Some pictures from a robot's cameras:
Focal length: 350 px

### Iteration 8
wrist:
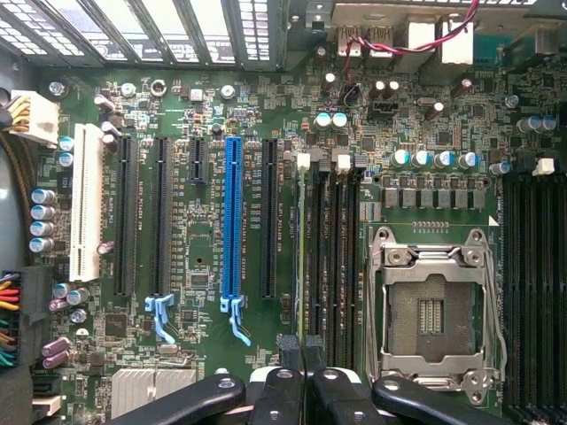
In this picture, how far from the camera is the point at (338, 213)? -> About 21 centimeters.
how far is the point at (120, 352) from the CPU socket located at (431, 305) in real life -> About 19 centimeters.

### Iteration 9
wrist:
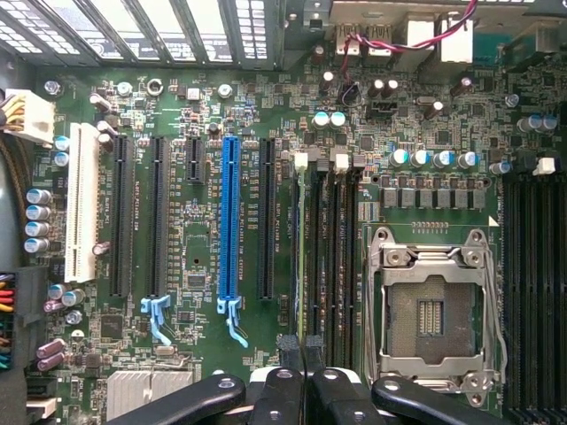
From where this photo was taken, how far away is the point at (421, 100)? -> About 21 centimeters.
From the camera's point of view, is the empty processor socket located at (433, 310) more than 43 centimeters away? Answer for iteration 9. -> Nope.

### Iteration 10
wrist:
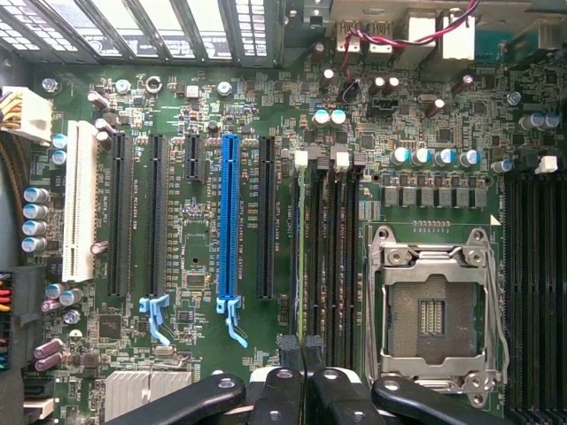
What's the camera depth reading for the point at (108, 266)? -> About 19 centimeters.
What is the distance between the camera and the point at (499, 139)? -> About 21 centimeters.

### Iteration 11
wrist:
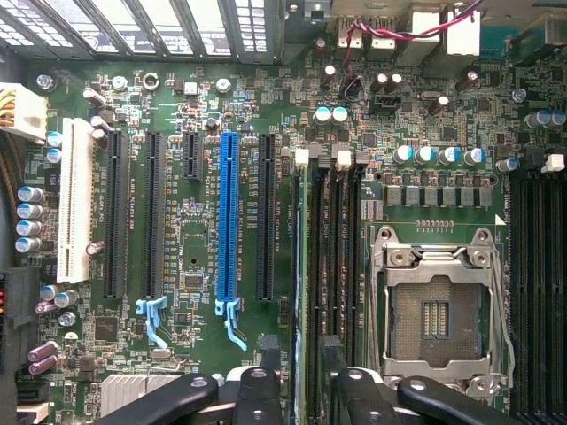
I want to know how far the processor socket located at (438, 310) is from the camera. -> About 20 centimeters.
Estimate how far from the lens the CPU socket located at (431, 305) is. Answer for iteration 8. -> About 21 centimeters.
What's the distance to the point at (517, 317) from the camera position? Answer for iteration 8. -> About 21 centimeters.
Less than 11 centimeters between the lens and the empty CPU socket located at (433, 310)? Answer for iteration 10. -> Nope.
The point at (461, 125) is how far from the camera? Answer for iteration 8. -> About 21 centimeters.
